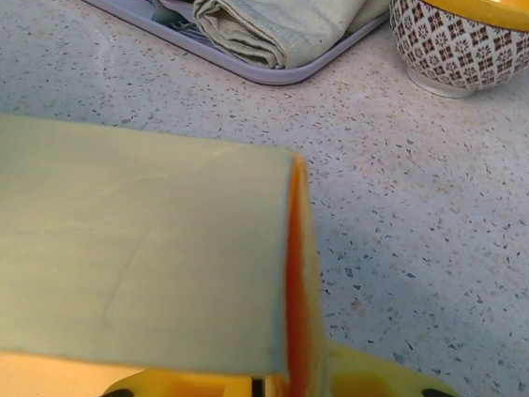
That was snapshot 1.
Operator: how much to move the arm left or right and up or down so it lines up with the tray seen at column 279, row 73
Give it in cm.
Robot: right 0 cm and up 5 cm
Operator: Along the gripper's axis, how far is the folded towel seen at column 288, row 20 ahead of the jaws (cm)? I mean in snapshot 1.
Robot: 22 cm
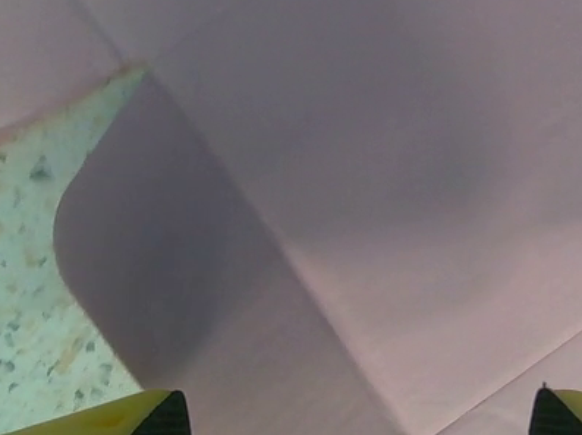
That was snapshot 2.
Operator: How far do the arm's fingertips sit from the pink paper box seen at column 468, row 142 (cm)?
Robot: 6 cm
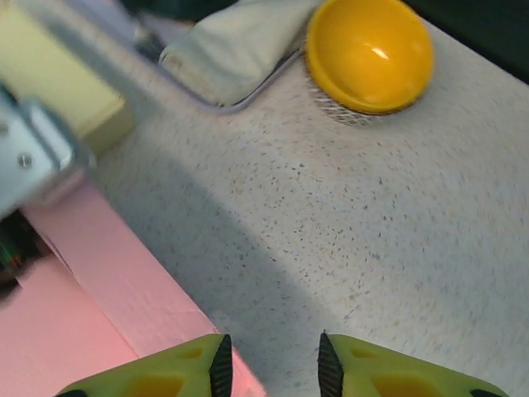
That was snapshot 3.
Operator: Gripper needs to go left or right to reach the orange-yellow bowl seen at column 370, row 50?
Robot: right
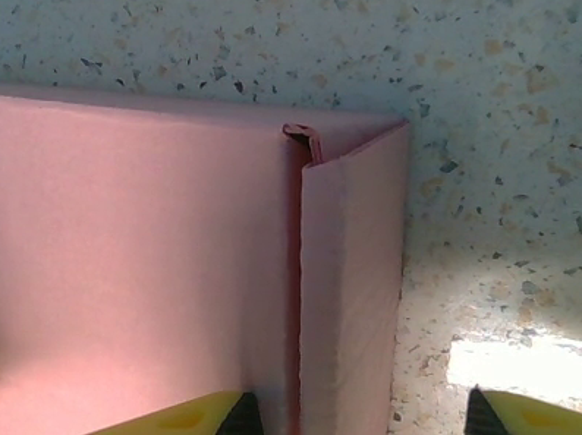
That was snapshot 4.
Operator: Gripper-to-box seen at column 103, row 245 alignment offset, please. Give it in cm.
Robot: left 4 cm and up 2 cm
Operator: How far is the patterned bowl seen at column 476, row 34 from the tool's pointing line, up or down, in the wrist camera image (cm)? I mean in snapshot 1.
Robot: up 7 cm
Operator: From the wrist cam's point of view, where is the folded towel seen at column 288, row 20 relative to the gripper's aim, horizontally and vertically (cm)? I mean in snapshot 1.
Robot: right 1 cm and up 8 cm
